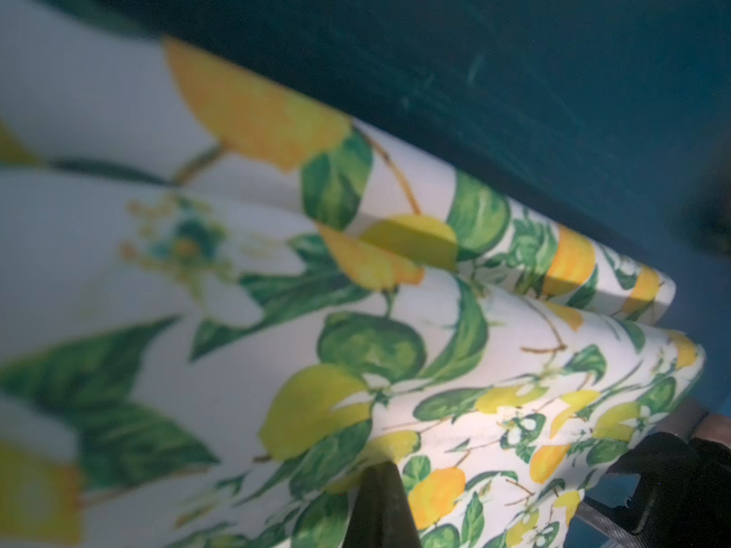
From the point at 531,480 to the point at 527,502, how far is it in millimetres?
13

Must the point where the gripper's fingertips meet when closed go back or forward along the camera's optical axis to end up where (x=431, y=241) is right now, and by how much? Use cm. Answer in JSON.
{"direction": "back", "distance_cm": 2.7}

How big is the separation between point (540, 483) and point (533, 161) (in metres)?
0.124

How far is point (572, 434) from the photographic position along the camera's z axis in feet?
0.385

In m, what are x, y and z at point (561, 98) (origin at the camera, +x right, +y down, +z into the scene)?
(0.048, -0.040, 0.073)

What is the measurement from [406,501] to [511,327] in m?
0.047

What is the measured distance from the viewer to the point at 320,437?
0.214 ft

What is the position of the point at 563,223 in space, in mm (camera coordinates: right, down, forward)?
(61, -14, 91)

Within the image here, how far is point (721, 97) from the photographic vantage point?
10.3 centimetres

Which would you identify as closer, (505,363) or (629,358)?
(505,363)

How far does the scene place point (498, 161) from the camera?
7.1 cm

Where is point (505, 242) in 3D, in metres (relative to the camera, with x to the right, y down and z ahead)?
(0.036, -0.007, 0.077)

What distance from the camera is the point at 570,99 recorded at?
7.4 cm

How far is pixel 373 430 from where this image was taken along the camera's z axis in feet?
0.240

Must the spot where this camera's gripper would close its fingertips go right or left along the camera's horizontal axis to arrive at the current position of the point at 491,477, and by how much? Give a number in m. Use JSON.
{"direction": "right", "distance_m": 0.041}

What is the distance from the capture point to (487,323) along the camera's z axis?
0.234ft

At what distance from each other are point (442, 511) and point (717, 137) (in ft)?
0.549

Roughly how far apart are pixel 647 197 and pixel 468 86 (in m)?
0.094

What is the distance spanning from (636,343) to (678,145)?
0.067m

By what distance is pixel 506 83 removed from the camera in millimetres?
65

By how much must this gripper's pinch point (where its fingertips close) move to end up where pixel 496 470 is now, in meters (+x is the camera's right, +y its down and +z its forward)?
(0.043, 0.015, 0.014)

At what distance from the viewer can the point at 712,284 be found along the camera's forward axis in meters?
0.178

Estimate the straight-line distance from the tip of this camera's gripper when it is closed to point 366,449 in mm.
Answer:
24

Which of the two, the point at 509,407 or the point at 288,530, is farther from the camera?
the point at 509,407

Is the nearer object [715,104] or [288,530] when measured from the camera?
[288,530]
